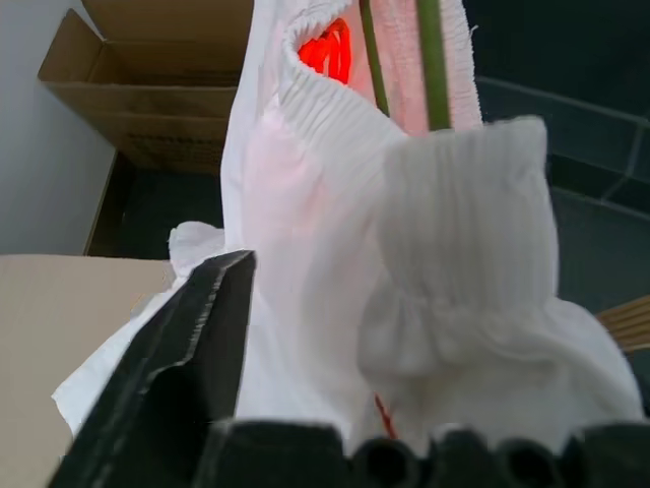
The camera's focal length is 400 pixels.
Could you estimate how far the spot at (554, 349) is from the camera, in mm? approximately 82 millimetres
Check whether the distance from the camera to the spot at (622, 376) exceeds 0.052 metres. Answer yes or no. yes
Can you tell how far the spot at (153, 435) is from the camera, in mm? approximately 60 millimetres
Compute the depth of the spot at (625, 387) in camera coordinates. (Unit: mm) approximately 75 millimetres
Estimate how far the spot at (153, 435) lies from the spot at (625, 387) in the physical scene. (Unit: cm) approximately 8.4 centimetres
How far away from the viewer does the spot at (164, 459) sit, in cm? approximately 6.1 centimetres
